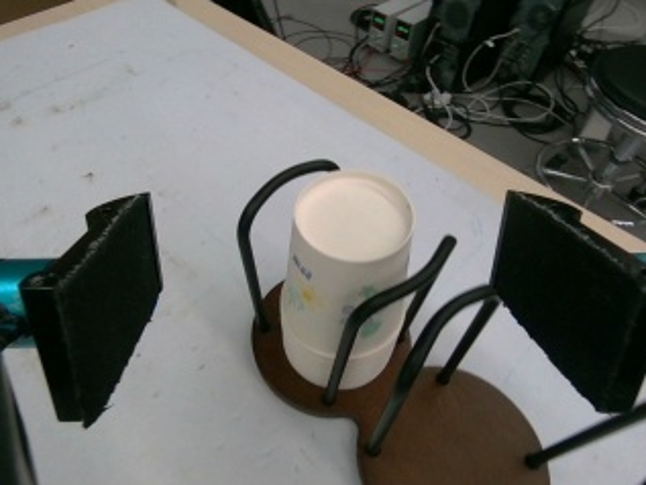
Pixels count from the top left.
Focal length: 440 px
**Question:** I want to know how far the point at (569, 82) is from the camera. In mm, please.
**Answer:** Approx. 1655 millimetres.

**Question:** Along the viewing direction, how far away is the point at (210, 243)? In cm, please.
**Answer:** Approx. 35.0 centimetres.

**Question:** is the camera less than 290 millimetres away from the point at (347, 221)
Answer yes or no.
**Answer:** Yes.

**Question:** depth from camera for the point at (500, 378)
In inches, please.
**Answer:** Approx. 11.7 inches.

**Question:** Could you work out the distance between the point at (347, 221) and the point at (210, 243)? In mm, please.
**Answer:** Approx. 189 millimetres.

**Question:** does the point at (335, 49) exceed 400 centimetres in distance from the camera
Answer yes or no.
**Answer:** No.

